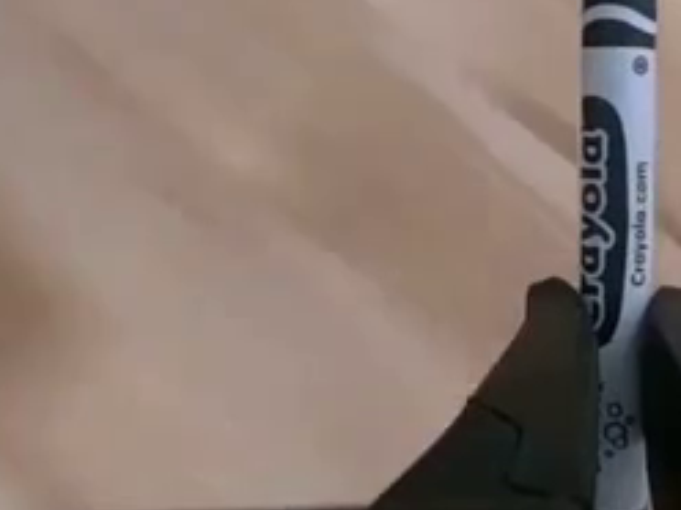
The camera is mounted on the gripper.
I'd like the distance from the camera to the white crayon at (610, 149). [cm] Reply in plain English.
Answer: In this image, the depth of the white crayon at (610, 149) is roughly 9.4 cm.
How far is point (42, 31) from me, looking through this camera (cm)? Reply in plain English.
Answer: The estimated depth of point (42, 31) from the camera is 21.6 cm.
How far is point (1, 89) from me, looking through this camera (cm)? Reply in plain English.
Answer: Point (1, 89) sits 22.0 cm from the camera.
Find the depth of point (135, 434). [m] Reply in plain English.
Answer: The distance from the camera to point (135, 434) is 0.197 m.
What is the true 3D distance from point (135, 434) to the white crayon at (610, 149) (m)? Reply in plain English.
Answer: Measured in 3D, the distance from point (135, 434) to the white crayon at (610, 149) is 0.132 m.
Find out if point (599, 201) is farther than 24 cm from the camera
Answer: no
